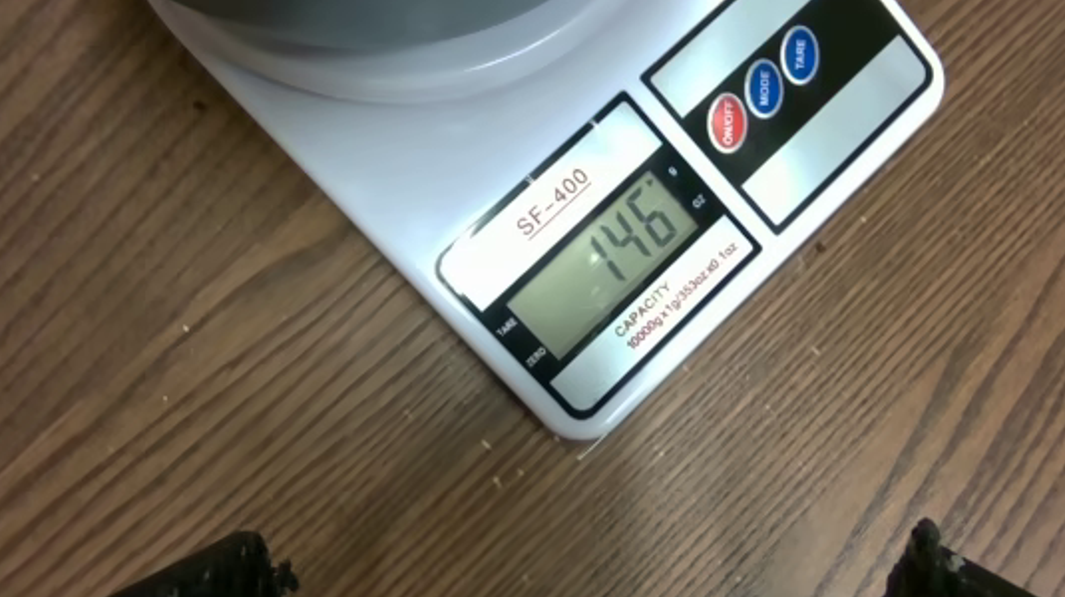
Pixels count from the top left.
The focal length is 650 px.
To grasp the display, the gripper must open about 0.020 meters.
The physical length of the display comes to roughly 0.051 meters.
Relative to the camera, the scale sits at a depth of 0.166 meters.
